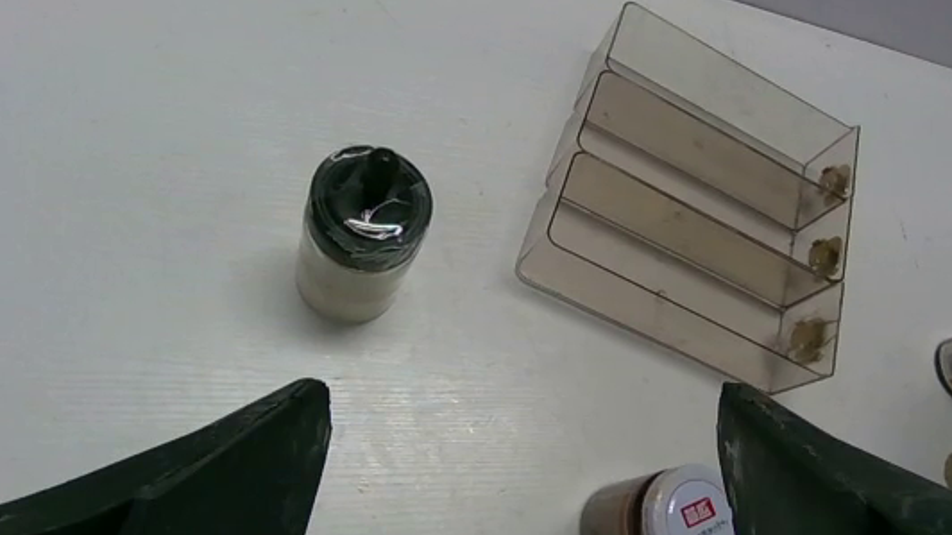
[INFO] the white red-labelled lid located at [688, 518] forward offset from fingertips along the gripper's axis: 2.9 in.
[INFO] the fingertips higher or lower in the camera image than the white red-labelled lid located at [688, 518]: Higher.
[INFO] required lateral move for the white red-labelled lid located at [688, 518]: Right.
